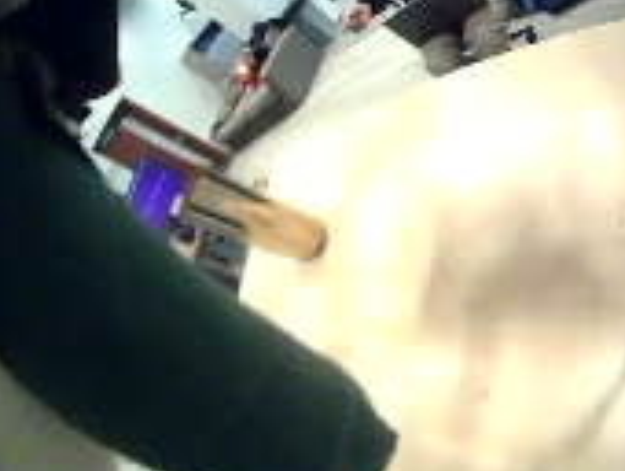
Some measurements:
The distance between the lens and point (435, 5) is 59.0 cm.
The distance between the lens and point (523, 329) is 24.3 cm.
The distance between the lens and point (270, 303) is 69.7 cm.
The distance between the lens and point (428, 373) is 32.7 cm.
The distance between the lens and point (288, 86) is 267.7 cm.
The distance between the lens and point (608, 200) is 18.8 cm.
